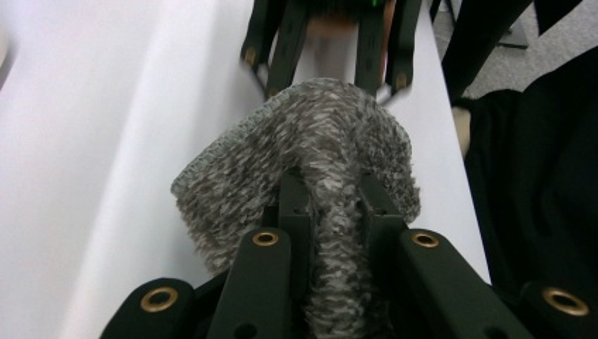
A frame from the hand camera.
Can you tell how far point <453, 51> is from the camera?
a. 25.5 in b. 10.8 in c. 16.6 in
c.

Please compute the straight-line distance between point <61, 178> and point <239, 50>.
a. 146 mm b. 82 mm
a.

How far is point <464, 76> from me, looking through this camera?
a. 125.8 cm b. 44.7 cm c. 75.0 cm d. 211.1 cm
b.

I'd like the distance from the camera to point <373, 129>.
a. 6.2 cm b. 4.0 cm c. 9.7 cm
c.

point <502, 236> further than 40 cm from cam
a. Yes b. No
b.

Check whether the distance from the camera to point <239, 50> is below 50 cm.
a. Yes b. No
a.

